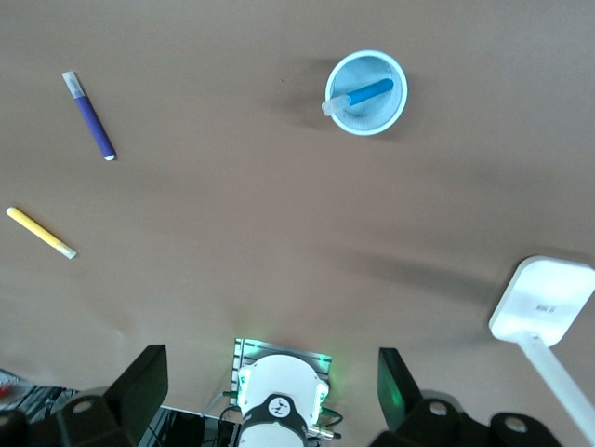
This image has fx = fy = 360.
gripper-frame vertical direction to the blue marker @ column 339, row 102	up
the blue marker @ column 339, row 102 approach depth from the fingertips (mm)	260
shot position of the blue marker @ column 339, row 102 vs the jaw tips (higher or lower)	higher
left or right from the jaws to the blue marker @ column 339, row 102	right
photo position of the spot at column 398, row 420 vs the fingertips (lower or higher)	lower
